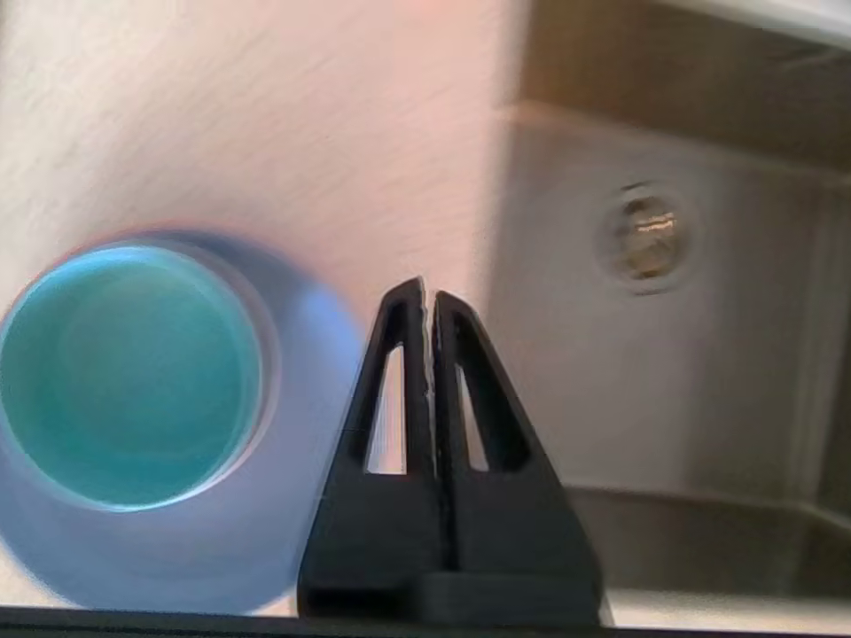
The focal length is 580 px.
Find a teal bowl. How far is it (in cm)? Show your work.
Pixel: (130, 361)
Edges: (92, 251), (171, 502)
Apparent size = √((171 − 92)² + (502 − 251)²) = 263 px
Actual size ≈ 13.4 cm
Depth = focal length × actual size / apparent size = 580 × 13.4 / 263 = 29.6 cm
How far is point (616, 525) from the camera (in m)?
0.528
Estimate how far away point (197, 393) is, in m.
0.325
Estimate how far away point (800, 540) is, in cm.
57.2
